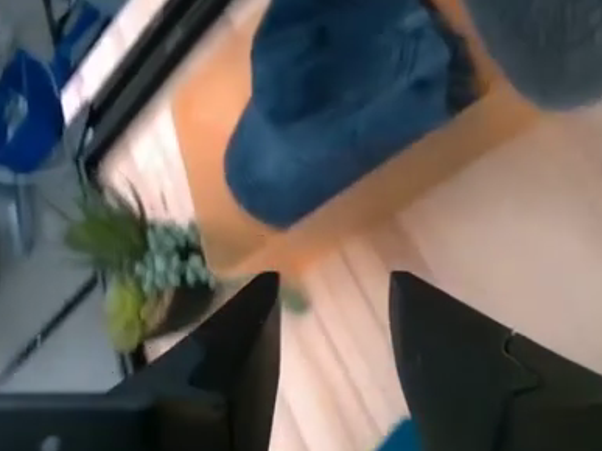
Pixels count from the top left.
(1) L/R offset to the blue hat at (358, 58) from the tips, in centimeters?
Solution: right: 3cm
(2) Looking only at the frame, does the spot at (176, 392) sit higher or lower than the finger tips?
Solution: lower
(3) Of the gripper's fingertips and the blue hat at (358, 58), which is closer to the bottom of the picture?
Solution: the gripper's fingertips
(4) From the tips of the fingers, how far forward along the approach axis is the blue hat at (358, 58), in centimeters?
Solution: roughly 24cm
